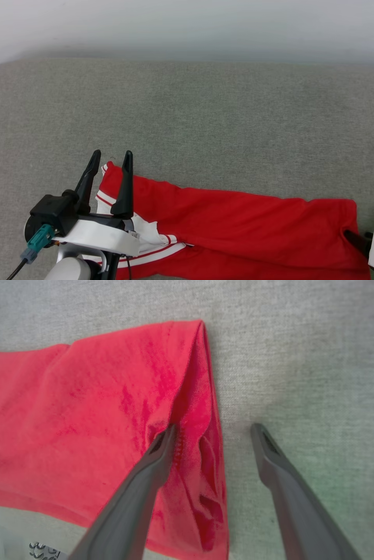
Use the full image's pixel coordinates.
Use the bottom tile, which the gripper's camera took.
The garment at [78, 408] appears at a camera distance of 0.13 m.
From the camera's viewpoint, the farther of the point at [64, 450] and the point at [192, 529] is the point at [64, 450].
The distance separating the garment at [78, 408] and the point at [24, 447] is roughly 0.07 m.
